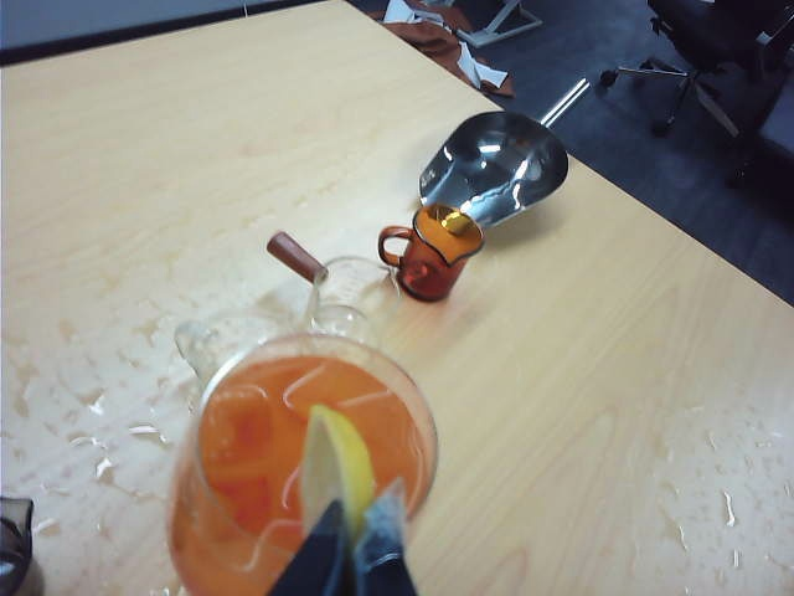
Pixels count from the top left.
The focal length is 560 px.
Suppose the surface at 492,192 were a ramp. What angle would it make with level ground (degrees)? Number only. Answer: 6
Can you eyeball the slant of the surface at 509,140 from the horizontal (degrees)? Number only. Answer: 46
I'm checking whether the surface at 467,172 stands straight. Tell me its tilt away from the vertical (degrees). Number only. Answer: 71
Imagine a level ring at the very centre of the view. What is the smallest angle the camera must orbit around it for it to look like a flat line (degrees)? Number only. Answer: 47
